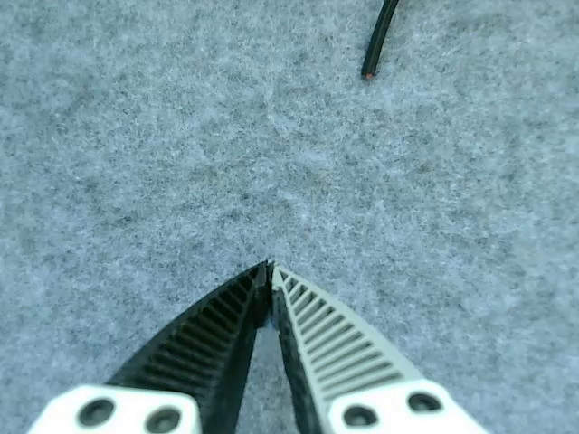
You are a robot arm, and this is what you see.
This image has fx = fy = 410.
From this vantage point, how far off is pixel column 440, row 238? Tell me briefly. Seen from the camera, pixel column 440, row 238 lies at a depth of 13.2 centimeters.
Could you tell me how far apart pixel column 322, row 126 and pixel column 256, row 183 really are? Tell me briefly. Pixel column 322, row 126 and pixel column 256, row 183 are 3.0 centimeters apart.
Give me the depth of pixel column 322, row 126. Tell me briefly. The camera sees pixel column 322, row 126 at a depth of 13.8 centimeters.
In the actual world, pixel column 80, row 188 is how far from pixel column 440, row 238? Tell me briefly. The estimated distance from pixel column 440, row 238 to pixel column 80, row 188 is 12.3 centimeters.
